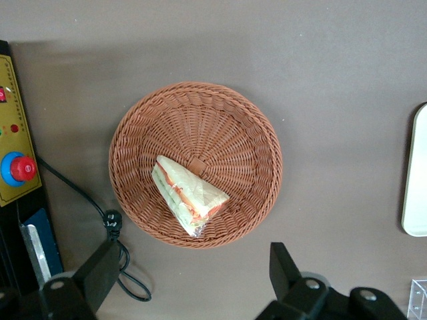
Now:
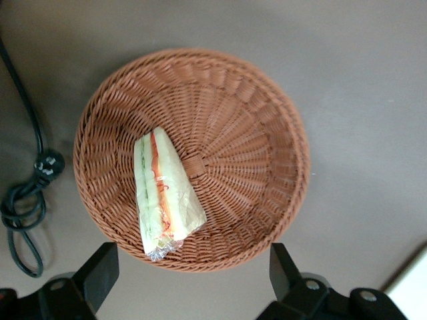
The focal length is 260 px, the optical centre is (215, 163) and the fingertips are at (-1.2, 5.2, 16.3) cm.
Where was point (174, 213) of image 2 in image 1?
[193, 201]
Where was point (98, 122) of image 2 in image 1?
[121, 175]
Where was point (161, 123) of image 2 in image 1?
[159, 152]
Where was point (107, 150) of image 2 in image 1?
[138, 189]
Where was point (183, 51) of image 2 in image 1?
[140, 102]
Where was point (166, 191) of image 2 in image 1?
[182, 191]
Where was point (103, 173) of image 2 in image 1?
[145, 205]
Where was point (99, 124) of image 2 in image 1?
[122, 176]
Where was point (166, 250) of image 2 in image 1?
[201, 227]
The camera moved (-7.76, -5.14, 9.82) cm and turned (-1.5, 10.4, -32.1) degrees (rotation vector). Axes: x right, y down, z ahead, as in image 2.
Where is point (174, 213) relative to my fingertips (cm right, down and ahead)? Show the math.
Match in image 1: (193, 201)
Lens distortion: small
Without the rotation = (193, 201) rotated by (1.5, -10.4, 32.1) degrees = (131, 164)
Parallax in y = 164 - 213 = -49 px
Pixels from centre = 164 - 163 = 1 px
Depth = (focal length * move down - pixels from centre * move ahead) / parallax = (260 * (-5.14) - 1 * 9.82) / (-49) = (-1336.4 - 9.82) / (-49) = -1346.22 / (-49) = 27.5 cm
Right of the camera = (x - centre x) * depth / focal length = (174 - 215) * 27.5 / 260 = -4.3 cm
Down from the camera = (y - centre y) * depth / focal length = (213 - 163) * 27.5 / 260 = 5.3 cm
Offset = (right, down, depth) - fingertips = (-4.3, 5.3, 27.5) - (-1.2, 5.2, 16.3) = (-3.1, 0.1, 11.2) cm
Between the fingers? no
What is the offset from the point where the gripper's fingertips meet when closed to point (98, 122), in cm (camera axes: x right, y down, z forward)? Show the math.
Match in image 1: (121, 175)
Lens distortion: small
Without the rotation = (121, 175) rotated by (1.5, -10.4, 32.1) degrees = (76, 99)
Parallax in y = 99 - 122 = -23 px
Pixels from centre = 99 - 163 = -64 px
Depth = (focal length * move down - pixels from centre * move ahead) / parallax = (260 * (-5.14) - (-64) * 9.82) / (-23) = (-1336.4 - (-628.48)) / (-23) = -707.92 / (-23) = 30.8 cm
Right of the camera ≈ -14.0 cm
Down from the camera ≈ -5.0 cm
Offset = (right, down, depth) - fingertips = (-14.0, -5.0, 30.8) - (-1.2, 5.2, 16.3) = (-12.8, -10.2, 14.5) cm
Between the fingers? no
